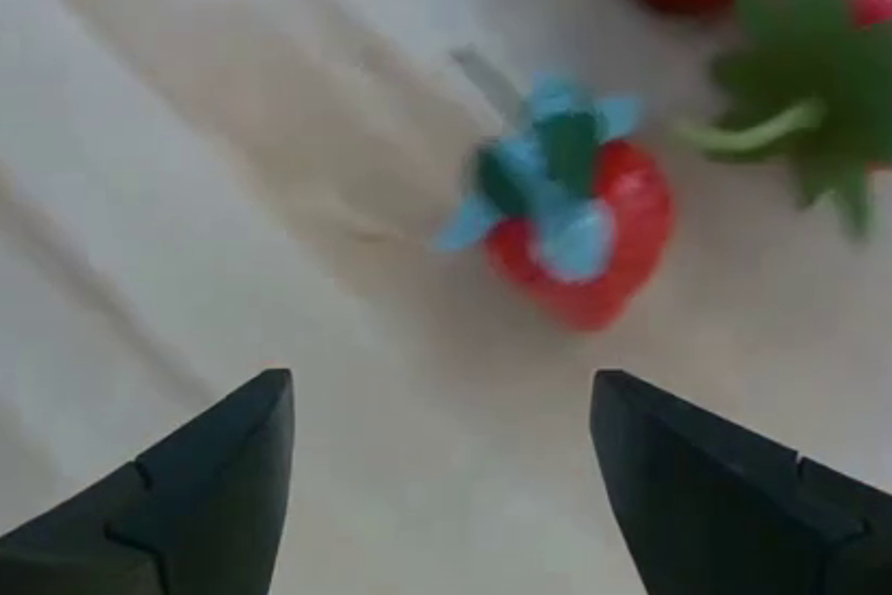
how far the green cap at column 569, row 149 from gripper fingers 0.041 meters
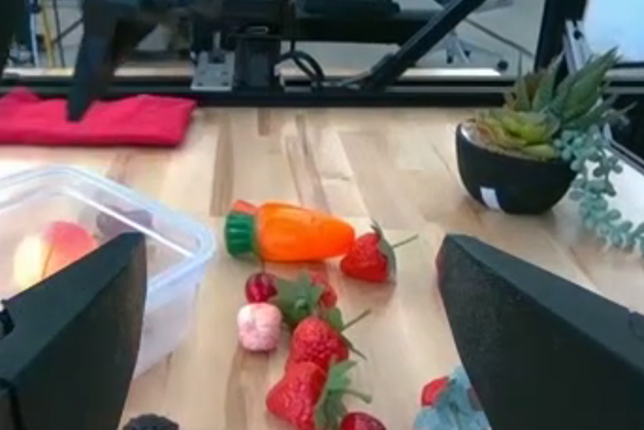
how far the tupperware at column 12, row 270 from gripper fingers 0.317 meters
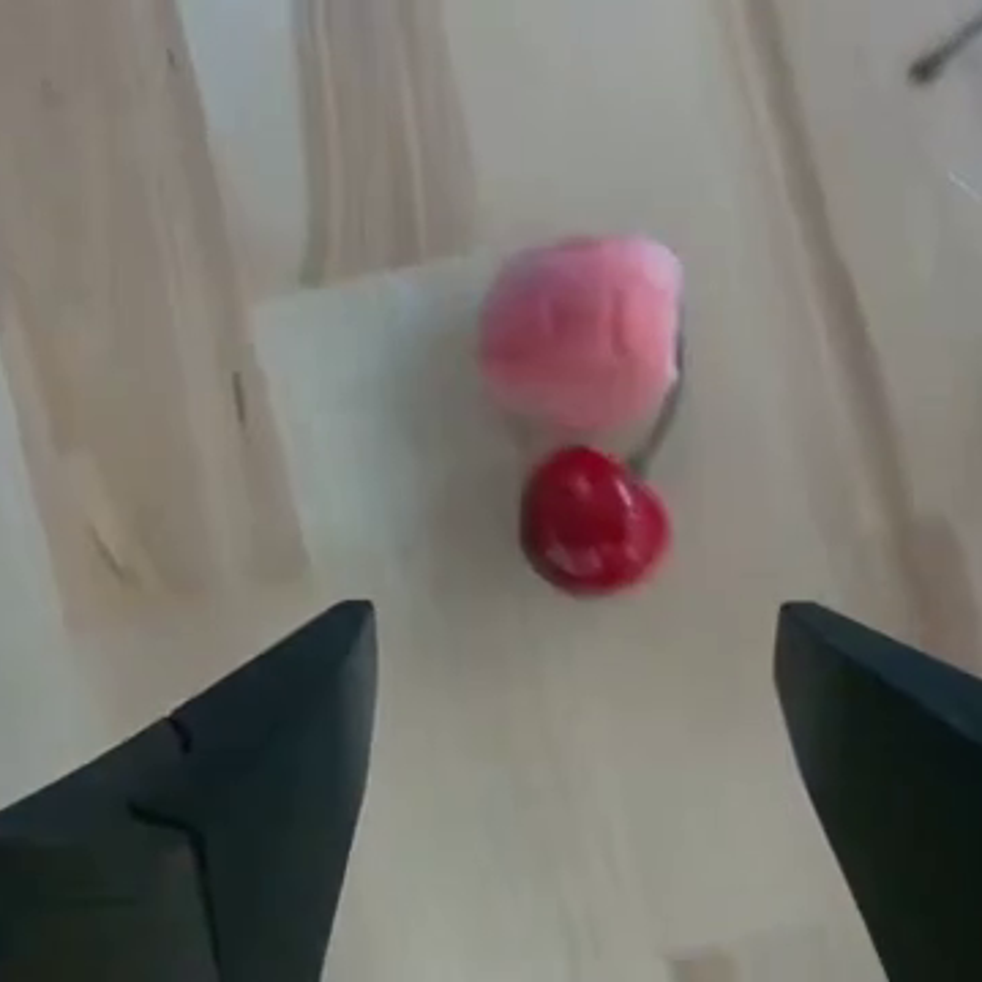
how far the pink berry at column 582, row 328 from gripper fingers 0.047 meters
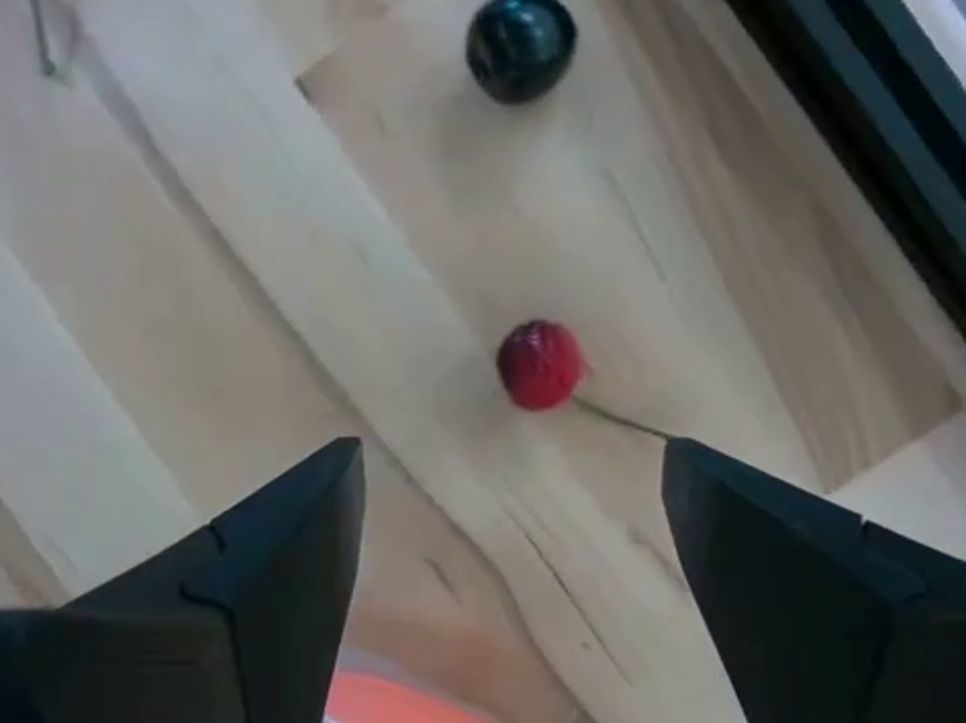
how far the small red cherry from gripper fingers 0.047 meters
